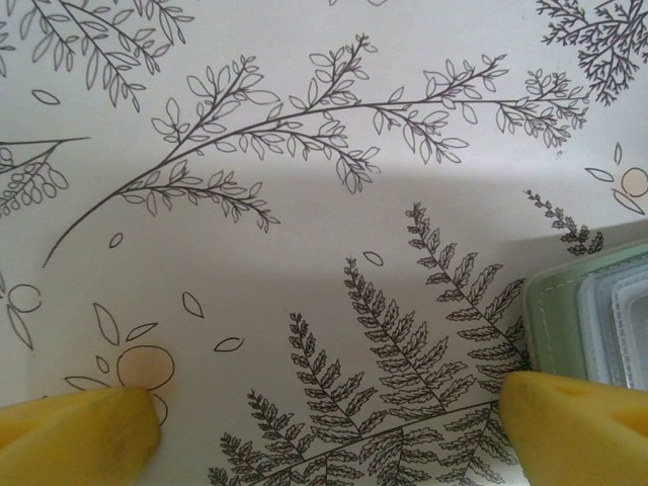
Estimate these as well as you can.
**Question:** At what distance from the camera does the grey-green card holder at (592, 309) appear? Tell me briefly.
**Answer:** 9.0 centimeters, roughly.

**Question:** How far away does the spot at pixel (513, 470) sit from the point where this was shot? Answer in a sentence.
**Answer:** The spot at pixel (513, 470) sits about 8.4 centimeters away.

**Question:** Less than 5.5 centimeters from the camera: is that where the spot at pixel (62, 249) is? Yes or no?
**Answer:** no

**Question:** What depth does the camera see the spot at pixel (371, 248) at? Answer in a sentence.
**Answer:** Its depth is about 9.2 centimeters.

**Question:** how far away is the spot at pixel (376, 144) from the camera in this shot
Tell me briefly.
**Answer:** Around 9.1 centimeters.

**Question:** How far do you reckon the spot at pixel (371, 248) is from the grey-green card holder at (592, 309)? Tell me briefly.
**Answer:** Looks like 5.3 centimeters.

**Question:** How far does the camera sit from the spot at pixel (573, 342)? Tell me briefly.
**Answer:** 9.1 centimeters.

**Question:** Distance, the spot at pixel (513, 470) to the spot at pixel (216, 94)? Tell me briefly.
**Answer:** 10.5 centimeters or so.

